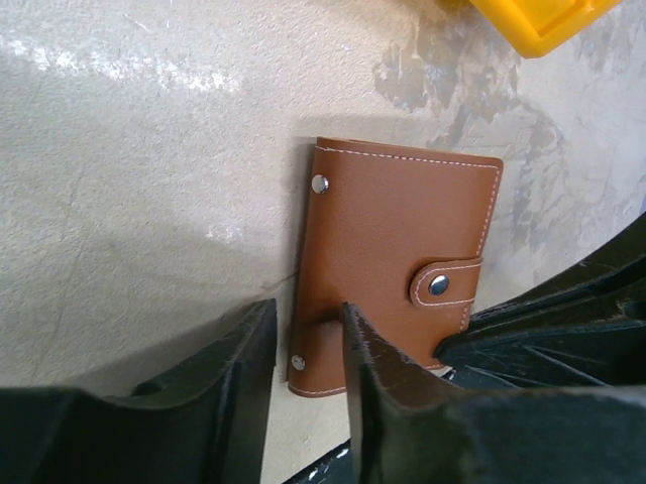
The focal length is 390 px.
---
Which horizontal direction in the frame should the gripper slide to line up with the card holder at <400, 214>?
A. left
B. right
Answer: B
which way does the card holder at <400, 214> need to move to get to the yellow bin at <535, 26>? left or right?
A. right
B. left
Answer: A
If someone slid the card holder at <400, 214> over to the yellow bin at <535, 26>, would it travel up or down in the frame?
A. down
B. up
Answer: B
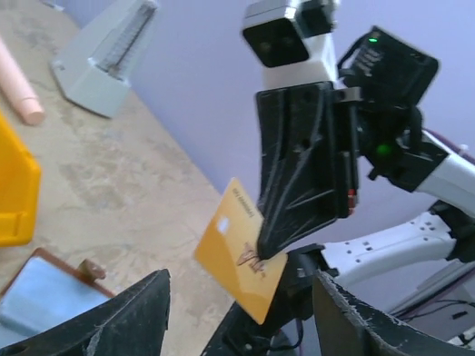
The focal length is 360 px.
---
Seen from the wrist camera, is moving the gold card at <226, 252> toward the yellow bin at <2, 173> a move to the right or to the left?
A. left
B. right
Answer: A
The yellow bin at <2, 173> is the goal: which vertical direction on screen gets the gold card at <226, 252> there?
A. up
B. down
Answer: A
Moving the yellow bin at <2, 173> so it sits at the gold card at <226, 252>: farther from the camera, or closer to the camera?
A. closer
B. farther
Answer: A
